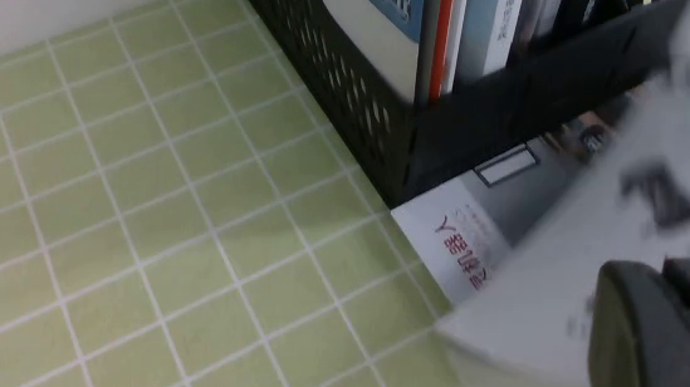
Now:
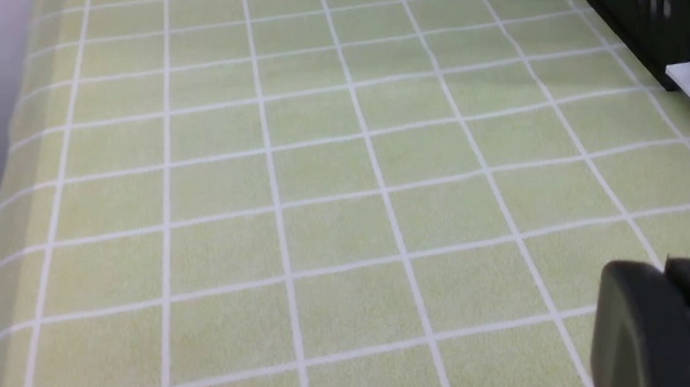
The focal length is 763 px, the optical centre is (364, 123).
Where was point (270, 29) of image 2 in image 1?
[52, 206]
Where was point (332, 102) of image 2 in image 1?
[126, 289]
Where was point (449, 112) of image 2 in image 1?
[228, 278]
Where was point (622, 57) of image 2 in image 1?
[358, 181]
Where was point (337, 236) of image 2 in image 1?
out of view
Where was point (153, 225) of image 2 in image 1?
out of view
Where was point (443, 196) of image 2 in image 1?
[234, 376]
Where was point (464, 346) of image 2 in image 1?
out of view
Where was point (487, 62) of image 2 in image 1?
[251, 210]
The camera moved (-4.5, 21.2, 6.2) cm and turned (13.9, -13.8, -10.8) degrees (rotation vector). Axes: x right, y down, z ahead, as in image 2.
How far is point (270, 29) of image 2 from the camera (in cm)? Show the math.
In image 1: (52, 206)
Lens distortion: small
With the camera's turn undone = (52, 206) rotated by (-13.9, 13.8, 10.8) degrees = (214, 346)
Disparity in y = 346 - 29 = 317 px
Pixels from centre = 346 - 123 = 223 px
Depth = (focal length * move down - pixels from centre * move ahead) / disparity = (763 * 21.2 - 223 * 6.2) / 317 = (16175.6 - 1382.6) / 317 = 14793 / 317 = 46.7 cm
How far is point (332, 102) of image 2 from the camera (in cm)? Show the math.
In image 1: (126, 289)
Lens distortion: small
With the camera's turn undone = (126, 289) rotated by (-13.9, 13.8, 10.8) degrees = (261, 450)
Disparity in y = 450 - 102 = 348 px
Pixels from centre = 450 - 123 = 327 px
Depth = (focal length * move down - pixels from centre * move ahead) / disparity = (763 * 21.2 - 327 * 6.2) / 348 = (16175.6 - 2027.4) / 348 = 14148.2 / 348 = 40.7 cm
